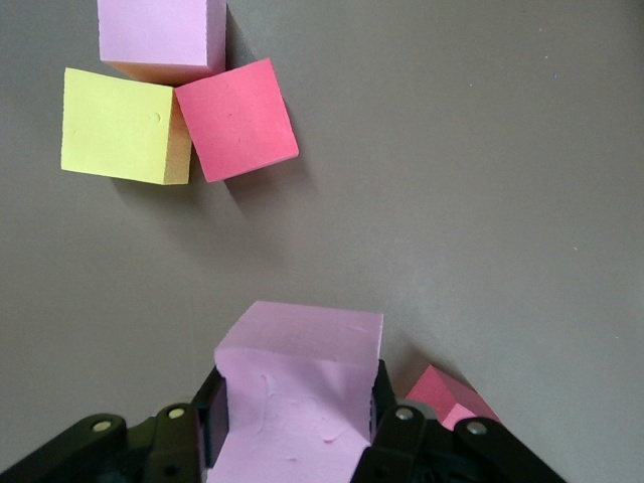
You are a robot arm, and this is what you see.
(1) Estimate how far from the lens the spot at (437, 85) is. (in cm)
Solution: Approximately 30.4 cm.
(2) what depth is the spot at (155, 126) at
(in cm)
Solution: Around 23.7 cm.
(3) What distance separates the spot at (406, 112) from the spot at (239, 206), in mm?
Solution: Close to 151 mm.
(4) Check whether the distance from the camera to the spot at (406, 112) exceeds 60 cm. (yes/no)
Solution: no
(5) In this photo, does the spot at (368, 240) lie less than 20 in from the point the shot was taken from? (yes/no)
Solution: yes
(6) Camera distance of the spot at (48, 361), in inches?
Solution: That's 12.6 in.
